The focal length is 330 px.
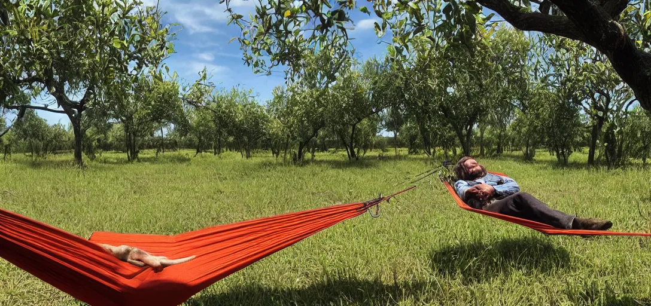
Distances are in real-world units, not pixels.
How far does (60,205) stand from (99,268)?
5483 millimetres

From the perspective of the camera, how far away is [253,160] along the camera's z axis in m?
21.4

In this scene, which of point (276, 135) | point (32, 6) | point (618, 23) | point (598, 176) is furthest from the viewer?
point (276, 135)

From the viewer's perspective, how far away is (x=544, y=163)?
15.2 metres

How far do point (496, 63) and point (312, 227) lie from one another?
17.0 meters

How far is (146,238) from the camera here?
273cm

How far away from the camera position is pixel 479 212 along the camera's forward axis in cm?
293

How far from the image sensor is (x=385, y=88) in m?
16.4

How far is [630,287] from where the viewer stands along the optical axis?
299cm

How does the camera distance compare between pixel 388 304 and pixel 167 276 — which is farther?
pixel 388 304

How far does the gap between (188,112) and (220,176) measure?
12966 mm

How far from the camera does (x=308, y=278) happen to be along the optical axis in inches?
131

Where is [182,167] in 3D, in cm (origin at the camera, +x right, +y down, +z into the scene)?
(-615, 63, 1417)

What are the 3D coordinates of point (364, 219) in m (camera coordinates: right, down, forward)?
(0.63, 1.06, 5.27)

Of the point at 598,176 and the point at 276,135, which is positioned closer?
the point at 598,176

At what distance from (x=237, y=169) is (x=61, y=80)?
676cm

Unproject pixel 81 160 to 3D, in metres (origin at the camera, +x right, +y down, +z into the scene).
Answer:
(-10.32, 0.32, 13.89)

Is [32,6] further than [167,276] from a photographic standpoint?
Yes

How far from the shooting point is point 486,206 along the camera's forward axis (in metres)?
3.45

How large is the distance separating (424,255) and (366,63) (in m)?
19.4

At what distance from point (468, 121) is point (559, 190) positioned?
10098 mm

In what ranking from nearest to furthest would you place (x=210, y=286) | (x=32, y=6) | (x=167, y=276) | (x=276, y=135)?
1. (x=167, y=276)
2. (x=210, y=286)
3. (x=32, y=6)
4. (x=276, y=135)

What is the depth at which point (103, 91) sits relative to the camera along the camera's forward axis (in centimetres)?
1170
